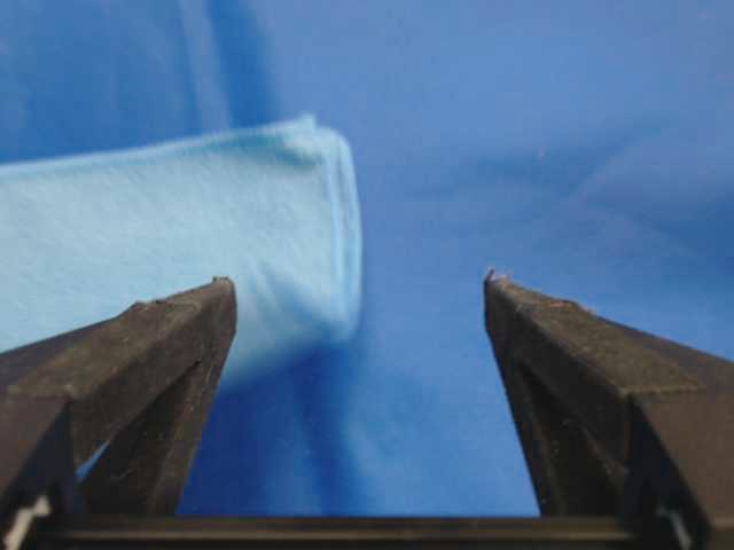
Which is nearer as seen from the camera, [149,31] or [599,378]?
[599,378]

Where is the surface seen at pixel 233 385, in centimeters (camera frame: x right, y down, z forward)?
(-4.1, 4.0, 25.0)

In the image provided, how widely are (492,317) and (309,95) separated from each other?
6.61 inches

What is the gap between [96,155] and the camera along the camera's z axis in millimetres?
280

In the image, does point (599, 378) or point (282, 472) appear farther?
point (282, 472)

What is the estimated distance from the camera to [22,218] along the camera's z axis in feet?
0.890

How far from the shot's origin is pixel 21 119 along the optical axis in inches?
11.29

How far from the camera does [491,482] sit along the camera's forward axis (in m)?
0.237

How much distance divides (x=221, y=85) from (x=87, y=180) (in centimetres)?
6.4

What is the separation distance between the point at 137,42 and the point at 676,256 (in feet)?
0.745

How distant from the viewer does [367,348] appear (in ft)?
0.837

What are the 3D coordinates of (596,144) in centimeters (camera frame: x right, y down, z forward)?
(9.4, -4.9, 28.2)

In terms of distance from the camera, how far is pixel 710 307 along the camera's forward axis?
0.259 meters

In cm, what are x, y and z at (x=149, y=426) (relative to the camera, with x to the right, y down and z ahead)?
(-3.5, 2.7, 12.4)

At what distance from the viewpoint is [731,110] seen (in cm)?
28.6

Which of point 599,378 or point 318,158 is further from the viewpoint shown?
point 318,158

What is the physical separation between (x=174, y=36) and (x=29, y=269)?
112 millimetres

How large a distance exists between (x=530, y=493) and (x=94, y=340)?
173 mm

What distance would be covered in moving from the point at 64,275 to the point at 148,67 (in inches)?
3.64

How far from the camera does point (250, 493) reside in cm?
23.7

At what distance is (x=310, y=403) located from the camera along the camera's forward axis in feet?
0.811
